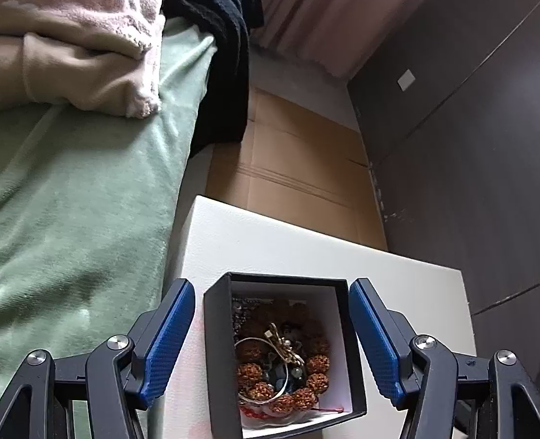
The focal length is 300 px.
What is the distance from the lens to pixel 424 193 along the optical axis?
94.6 centimetres

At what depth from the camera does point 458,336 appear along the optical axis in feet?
1.15

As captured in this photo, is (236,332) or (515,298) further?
(515,298)

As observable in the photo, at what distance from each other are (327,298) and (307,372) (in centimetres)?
6.4

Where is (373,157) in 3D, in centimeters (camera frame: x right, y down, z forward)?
(46.3, -27.3, 125.2)

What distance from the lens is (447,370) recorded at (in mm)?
63

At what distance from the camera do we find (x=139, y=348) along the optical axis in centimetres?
7.6

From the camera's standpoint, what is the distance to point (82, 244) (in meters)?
0.20

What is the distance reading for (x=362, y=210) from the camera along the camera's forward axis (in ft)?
3.59

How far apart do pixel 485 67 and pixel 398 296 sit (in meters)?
0.94

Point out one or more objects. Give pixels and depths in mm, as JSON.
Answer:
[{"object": "bed", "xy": [24, 207], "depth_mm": 187}, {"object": "white table", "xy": [292, 251], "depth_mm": 298}]

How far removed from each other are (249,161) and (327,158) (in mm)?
362

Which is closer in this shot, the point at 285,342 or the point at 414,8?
the point at 285,342

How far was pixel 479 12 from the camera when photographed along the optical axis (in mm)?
735

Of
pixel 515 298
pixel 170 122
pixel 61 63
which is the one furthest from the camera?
pixel 515 298

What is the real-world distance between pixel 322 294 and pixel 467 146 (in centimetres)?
87.2

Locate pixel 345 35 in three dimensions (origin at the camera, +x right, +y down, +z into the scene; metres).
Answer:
(0.386, -0.923, 1.266)

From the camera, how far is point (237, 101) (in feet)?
2.45
